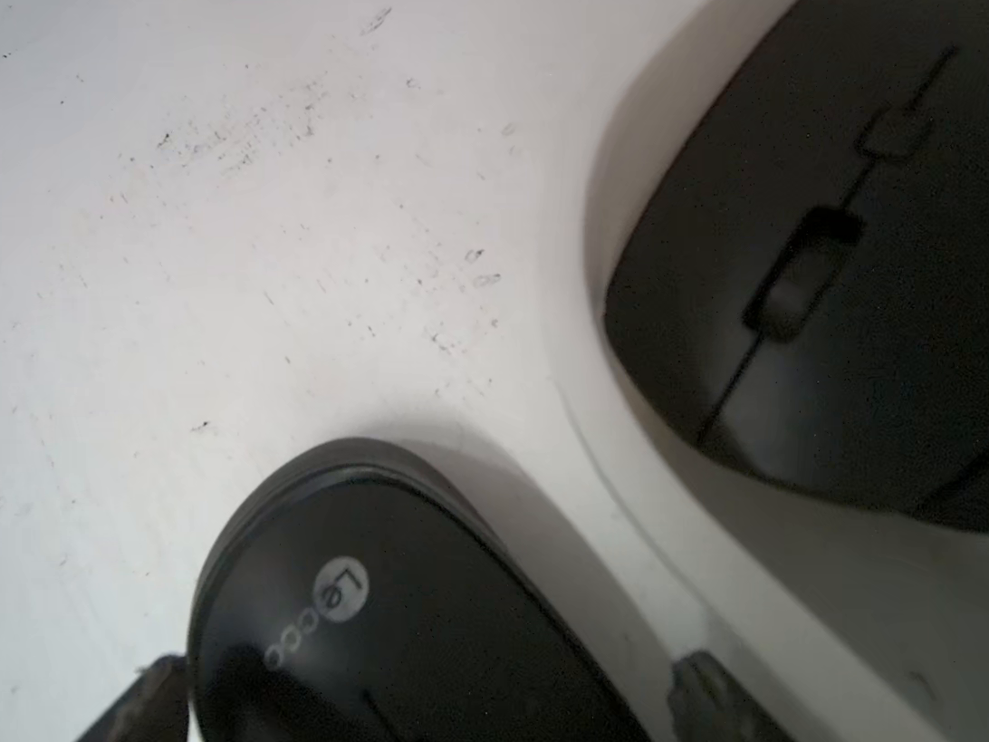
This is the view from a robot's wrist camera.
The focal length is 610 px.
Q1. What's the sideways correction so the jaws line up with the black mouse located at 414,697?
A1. Left: 0.003 m.

